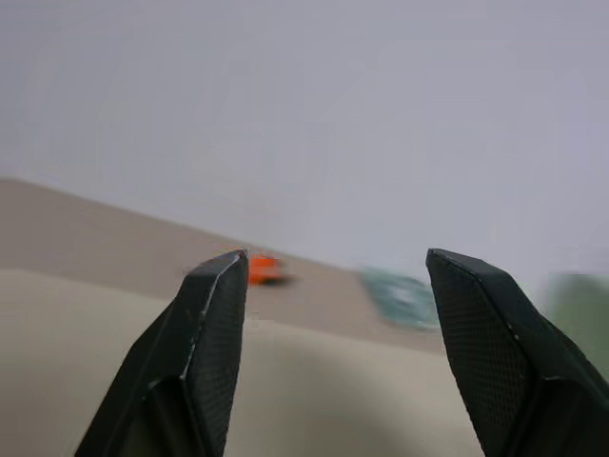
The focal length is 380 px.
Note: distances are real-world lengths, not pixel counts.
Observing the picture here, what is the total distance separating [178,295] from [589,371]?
0.071m

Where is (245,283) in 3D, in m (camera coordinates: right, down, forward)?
(-0.015, 0.014, 0.097)

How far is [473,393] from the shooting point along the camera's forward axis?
7.6 cm

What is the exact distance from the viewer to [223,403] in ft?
0.242

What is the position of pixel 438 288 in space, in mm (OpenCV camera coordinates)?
(35, 15, 98)

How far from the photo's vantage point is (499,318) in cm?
6.6

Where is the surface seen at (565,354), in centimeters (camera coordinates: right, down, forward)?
(4.2, 2.0, 6.0)

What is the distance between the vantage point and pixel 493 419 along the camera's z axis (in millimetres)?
69

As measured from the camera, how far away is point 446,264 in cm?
9.0

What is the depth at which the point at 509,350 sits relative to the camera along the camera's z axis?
6.3 cm

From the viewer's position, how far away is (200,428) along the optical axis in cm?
6.2

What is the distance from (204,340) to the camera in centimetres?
6.4

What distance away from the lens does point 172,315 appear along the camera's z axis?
0.219ft
